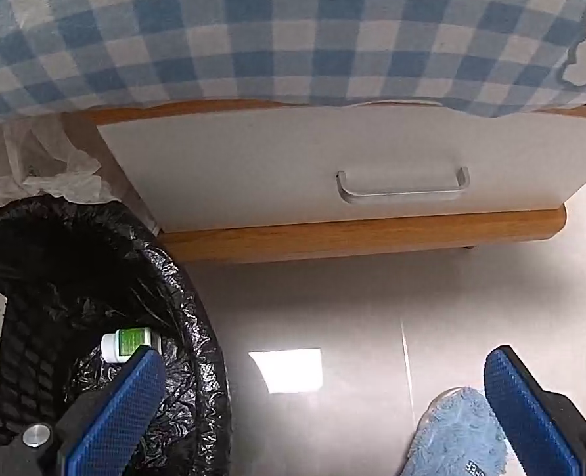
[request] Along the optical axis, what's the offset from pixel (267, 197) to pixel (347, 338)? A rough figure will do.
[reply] 17 centimetres
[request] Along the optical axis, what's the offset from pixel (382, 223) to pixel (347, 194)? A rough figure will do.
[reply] -8 centimetres
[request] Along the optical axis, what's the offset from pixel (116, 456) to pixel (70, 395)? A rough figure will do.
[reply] 34 centimetres
